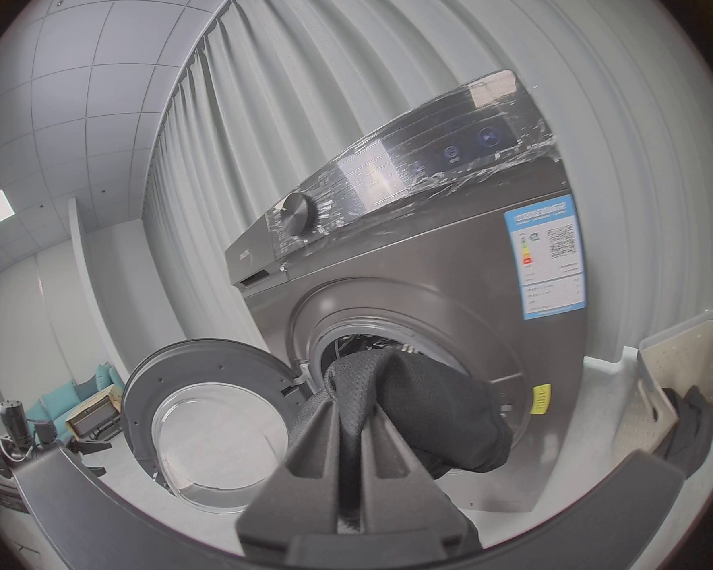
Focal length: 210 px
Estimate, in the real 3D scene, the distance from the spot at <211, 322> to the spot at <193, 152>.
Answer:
Around 173.5 centimeters, point to point.
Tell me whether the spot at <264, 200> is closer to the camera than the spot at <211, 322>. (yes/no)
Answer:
yes
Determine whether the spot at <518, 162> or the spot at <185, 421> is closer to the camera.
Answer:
The spot at <518, 162>, by the look of it.
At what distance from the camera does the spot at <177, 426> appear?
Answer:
I'd estimate 28.0 centimeters.
